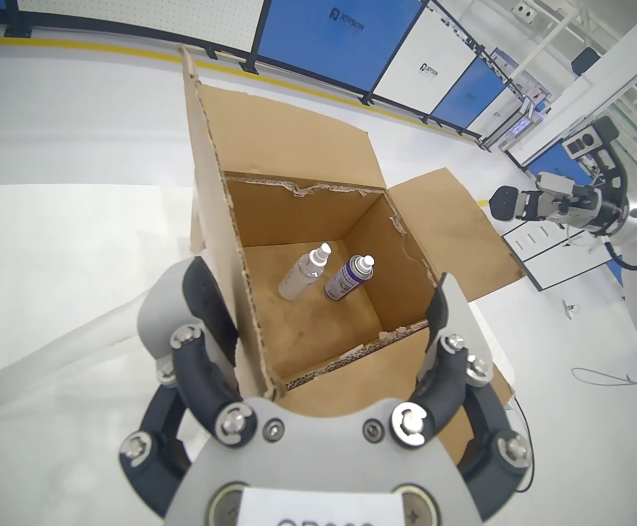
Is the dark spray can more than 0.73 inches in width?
Yes
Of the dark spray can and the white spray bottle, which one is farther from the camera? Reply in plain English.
Of the pair the white spray bottle and the dark spray can, the one farther out is the dark spray can.
